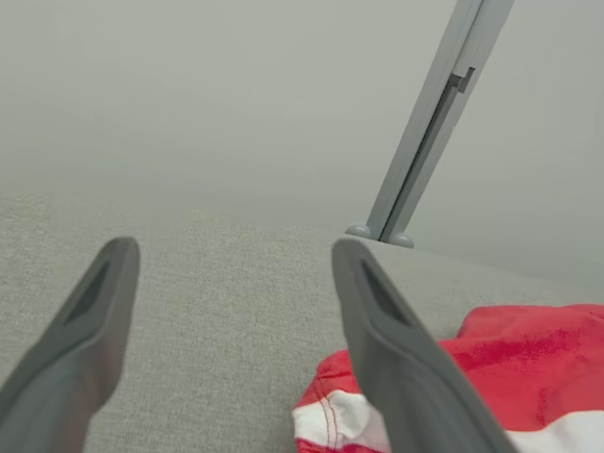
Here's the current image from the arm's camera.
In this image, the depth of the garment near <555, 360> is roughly 29 cm.
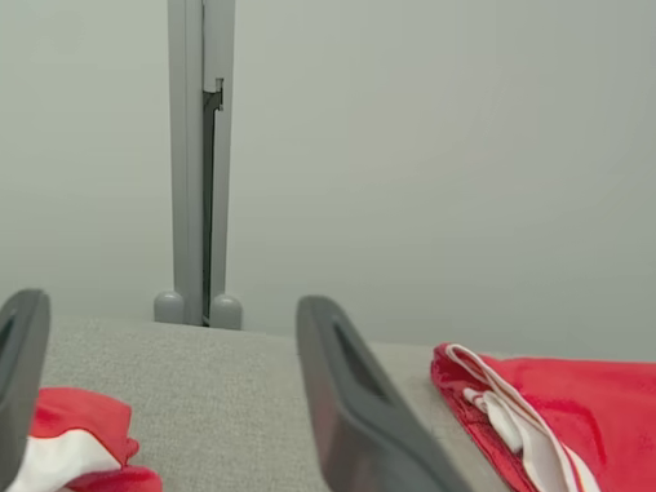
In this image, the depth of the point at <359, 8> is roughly 64 cm.
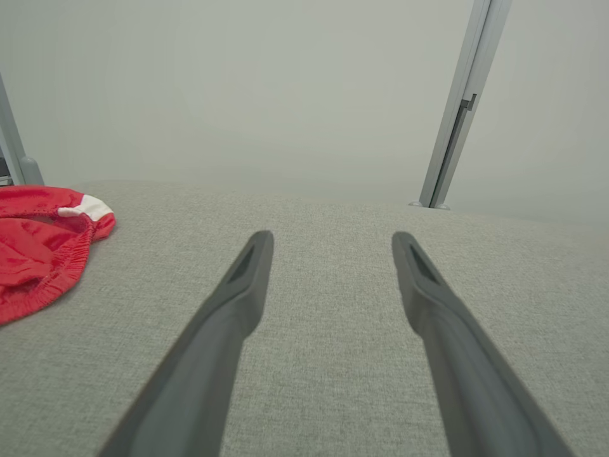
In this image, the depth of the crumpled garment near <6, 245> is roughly 27 cm.
